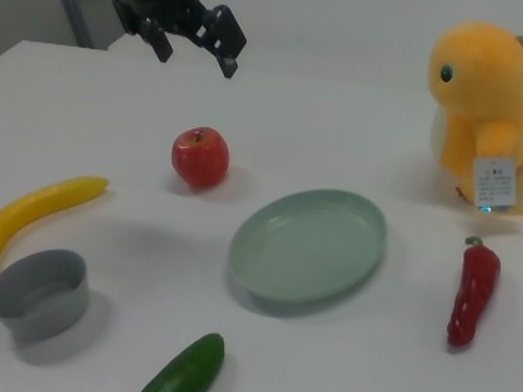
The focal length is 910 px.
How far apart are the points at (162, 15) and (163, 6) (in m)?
0.013
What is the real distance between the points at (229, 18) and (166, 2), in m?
0.073
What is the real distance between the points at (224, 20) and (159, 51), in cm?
13.4
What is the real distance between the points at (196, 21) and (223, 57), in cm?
6.1
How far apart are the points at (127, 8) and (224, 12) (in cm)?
12.6
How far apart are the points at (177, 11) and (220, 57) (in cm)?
8.2
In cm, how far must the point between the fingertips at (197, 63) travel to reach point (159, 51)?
4.8
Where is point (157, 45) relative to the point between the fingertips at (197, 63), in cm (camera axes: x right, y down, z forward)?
-4.6, -2.1, -0.9
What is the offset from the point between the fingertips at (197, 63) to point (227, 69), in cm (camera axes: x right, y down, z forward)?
4.1, 0.9, -3.1
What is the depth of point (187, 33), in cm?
100.9
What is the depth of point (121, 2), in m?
1.025
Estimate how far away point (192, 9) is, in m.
0.987
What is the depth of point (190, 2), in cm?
98.1
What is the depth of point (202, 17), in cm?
99.5
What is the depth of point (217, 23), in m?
0.982
